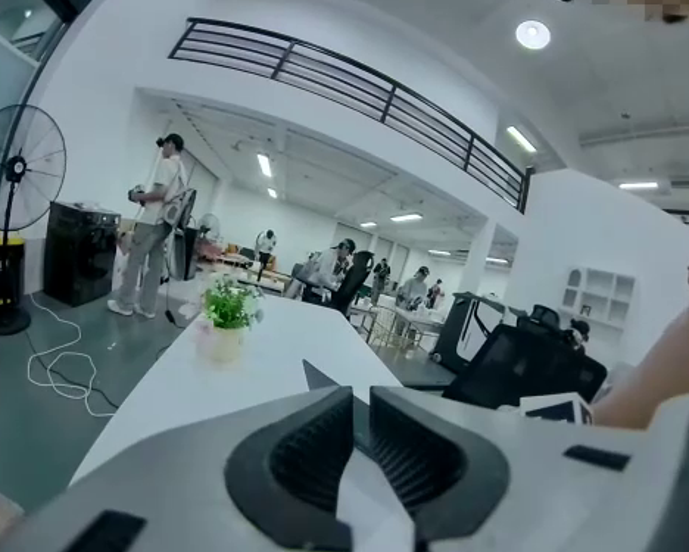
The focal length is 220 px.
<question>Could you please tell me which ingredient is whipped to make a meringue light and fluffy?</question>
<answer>Egg whites</answer>
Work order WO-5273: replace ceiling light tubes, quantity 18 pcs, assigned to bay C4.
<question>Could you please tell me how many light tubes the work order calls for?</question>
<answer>18 pcs</answer>
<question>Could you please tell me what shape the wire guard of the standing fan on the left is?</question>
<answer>Round</answer>
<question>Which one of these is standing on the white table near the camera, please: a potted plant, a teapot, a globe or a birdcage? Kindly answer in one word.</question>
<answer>Plant</answer>
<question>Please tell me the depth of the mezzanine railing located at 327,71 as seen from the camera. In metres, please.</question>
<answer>~2.35 meters</answer>
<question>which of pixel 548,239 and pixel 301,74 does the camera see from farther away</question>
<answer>pixel 548,239</answer>
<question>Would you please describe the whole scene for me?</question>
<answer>This is a bright, white-walled indoor workspace with an upper level above the back area. Several people, some wearing caps or headgear, are standing or working around tables. A white table is in front of the camera, with black office chairs to the right and loose cables on the floor to the left.</answer>
